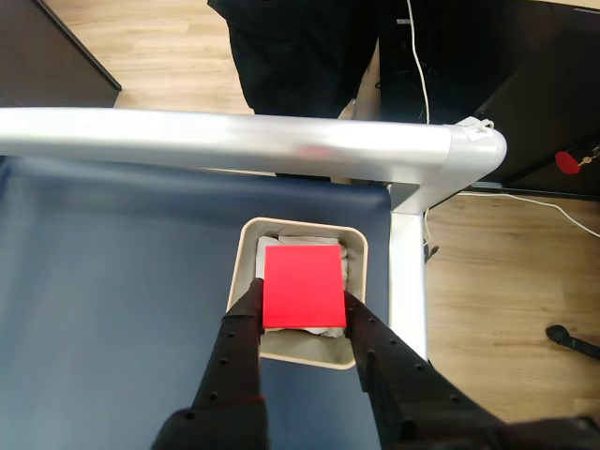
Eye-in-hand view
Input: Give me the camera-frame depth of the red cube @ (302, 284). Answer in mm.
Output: ~112 mm.
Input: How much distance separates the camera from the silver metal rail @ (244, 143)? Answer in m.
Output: ~0.14 m.
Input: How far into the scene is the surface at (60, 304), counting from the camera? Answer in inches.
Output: ~8 in.
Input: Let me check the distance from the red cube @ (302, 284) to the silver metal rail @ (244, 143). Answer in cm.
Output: ~9 cm.
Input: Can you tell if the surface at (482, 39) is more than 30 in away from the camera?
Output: No.
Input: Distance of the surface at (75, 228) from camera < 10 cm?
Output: No.
